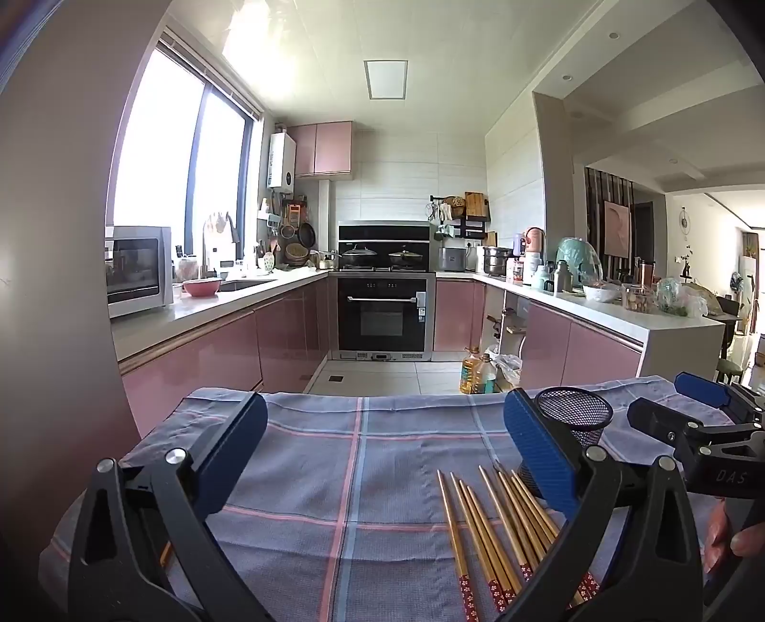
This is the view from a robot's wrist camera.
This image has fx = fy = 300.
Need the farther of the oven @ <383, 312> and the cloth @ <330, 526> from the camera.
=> The oven
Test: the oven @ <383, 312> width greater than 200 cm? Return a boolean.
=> False
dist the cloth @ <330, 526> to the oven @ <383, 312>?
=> 234.1 cm
